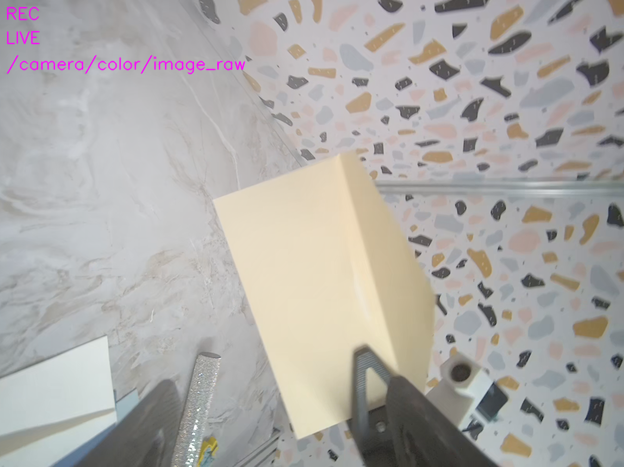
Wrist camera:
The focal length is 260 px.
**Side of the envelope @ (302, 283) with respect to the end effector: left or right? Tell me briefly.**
For the envelope @ (302, 283), it's right.

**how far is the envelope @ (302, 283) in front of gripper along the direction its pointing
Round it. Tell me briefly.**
Close to 12 cm.

